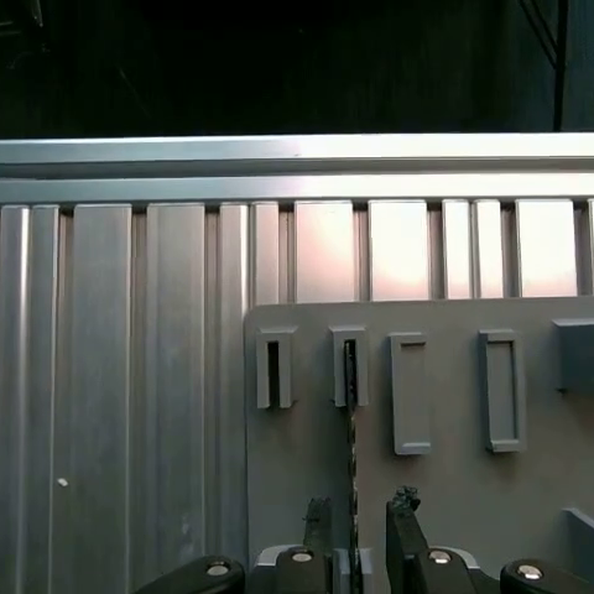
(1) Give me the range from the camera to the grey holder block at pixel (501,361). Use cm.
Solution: 24.3
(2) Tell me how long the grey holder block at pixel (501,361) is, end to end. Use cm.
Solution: 5.9
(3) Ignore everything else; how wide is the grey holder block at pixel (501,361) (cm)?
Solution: 2.0
